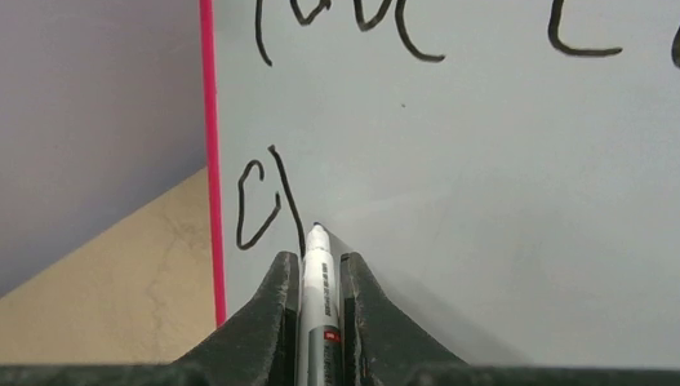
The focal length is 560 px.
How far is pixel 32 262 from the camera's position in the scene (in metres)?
0.57

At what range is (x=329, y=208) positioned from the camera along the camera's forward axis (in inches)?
8.07

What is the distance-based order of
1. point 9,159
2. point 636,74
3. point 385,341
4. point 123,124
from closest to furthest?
point 385,341
point 636,74
point 9,159
point 123,124

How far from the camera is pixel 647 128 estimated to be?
149 mm

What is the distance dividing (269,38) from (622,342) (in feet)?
0.49

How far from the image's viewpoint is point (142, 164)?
0.60m

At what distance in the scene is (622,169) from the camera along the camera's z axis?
154mm

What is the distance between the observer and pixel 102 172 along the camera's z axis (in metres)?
0.58

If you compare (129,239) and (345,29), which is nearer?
(345,29)

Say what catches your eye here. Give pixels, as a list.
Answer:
- silver marker [318, 328]

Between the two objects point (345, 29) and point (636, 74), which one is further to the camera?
point (345, 29)

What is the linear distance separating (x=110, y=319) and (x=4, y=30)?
261mm

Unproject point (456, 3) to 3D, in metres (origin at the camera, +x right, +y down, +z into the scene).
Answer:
(0.034, -0.055, 0.165)

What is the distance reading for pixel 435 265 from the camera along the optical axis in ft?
0.62

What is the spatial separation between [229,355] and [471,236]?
11.2 centimetres

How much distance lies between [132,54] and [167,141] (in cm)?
10.3

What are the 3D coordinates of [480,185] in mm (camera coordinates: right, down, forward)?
(43, -2, 175)

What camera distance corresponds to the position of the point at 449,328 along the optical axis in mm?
191
